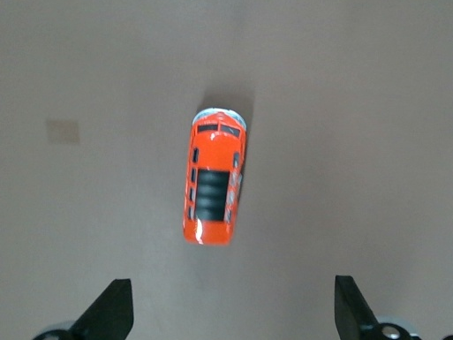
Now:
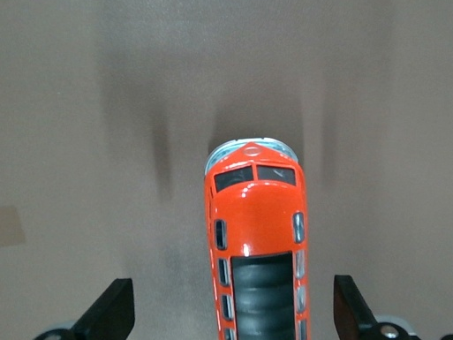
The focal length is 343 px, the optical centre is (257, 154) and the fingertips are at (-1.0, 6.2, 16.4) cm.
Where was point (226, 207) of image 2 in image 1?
[201, 142]
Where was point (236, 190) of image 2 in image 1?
[207, 134]
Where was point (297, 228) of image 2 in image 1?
[235, 160]
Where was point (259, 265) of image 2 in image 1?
[213, 174]
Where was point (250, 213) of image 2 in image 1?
[213, 147]
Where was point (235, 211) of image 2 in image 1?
[205, 145]
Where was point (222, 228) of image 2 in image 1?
[197, 152]
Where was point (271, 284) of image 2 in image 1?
[217, 185]
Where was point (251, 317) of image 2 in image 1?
[203, 201]
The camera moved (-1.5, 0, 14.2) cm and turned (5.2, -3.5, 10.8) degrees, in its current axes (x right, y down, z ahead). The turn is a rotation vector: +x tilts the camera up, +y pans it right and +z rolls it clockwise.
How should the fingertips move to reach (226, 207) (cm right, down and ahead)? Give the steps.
In image 1: (201, 142)
Lens distortion: small
Without the rotation = (201, 142) rotated by (-5.2, 3.5, -10.8) degrees = (224, 182)
Disparity in y = 182 - 207 = -25 px
Pixels from centre = 182 - 154 = 28 px
Depth = (focal length × move down - pixels from centre × move ahead) / disparity = (343 × 0 - 28 × 14.2) / (-25) = (0 - 397.6) / (-25) = -397.6 / (-25) = 15.9 cm
Right of the camera = (x - centre x) × depth / focal length = (226 - 257) × 15.9 / 343 = -1.4 cm
Down from the camera = (y - centre y) × depth / focal length = (207 - 154) × 15.9 / 343 = 2.5 cm
Offset = (right, down, depth) - fingertips = (-1.4, 2.5, 15.9) - (-1.0, 6.2, 16.4) = (-0.4, -3.7, -0.5) cm
Between the fingers? no
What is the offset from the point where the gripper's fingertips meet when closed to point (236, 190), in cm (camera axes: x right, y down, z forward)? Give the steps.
In image 1: (207, 134)
Lens distortion: small
Without the rotation = (207, 134) rotated by (-5.2, 3.5, -10.8) degrees = (228, 173)
Disparity in y = 173 - 190 = -17 px
Pixels from centre = 173 - 154 = 19 px
Depth = (focal length × move down - pixels from centre × move ahead) / disparity = (343 × 0 - 19 × 14.2) / (-17) = (0 - 269.8) / (-17) = -269.8 / (-17) = 15.9 cm
Right of the camera = (x - centre x) × depth / focal length = (236 - 257) × 15.9 / 343 = -1.0 cm
Down from the camera = (y - centre y) × depth / focal length = (190 - 154) × 15.9 / 343 = 1.7 cm
Offset = (right, down, depth) - fingertips = (-1.0, 1.7, 15.9) - (-1.0, 6.2, 16.4) = (0.0, -4.5, -0.5) cm
Between the fingers? no
